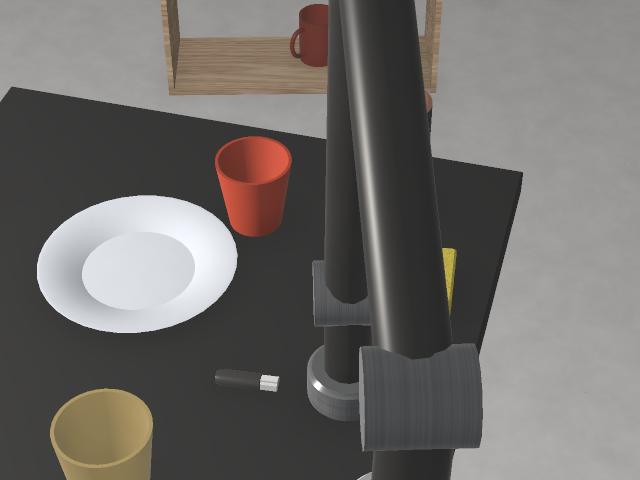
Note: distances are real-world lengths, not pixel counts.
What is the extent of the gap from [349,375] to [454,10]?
6.888 feet

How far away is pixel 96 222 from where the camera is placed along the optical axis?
4.418 ft

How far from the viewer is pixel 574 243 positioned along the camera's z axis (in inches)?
100.77

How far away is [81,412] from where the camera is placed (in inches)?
42.30

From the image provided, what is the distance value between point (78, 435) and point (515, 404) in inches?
51.19

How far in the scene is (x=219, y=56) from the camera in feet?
9.791

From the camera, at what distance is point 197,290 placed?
127.9cm

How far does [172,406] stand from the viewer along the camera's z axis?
1189 mm

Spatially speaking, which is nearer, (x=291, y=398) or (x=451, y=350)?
(x=451, y=350)

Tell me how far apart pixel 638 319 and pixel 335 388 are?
137.0 cm

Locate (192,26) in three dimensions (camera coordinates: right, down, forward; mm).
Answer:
(-286, -478, 3090)

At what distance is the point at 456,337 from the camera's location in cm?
124.8

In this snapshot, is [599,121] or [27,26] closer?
[599,121]

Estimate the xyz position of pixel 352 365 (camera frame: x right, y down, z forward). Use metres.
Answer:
(0.027, 0.104, 1.146)

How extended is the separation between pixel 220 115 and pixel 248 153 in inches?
59.66

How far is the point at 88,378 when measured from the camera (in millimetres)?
1213

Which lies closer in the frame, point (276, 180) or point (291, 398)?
point (291, 398)
